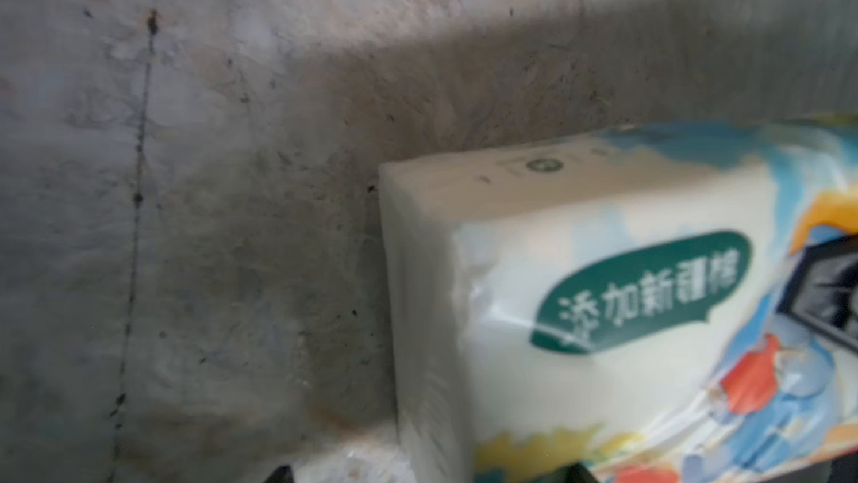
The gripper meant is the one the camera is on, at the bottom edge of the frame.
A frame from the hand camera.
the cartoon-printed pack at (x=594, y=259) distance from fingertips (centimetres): 6
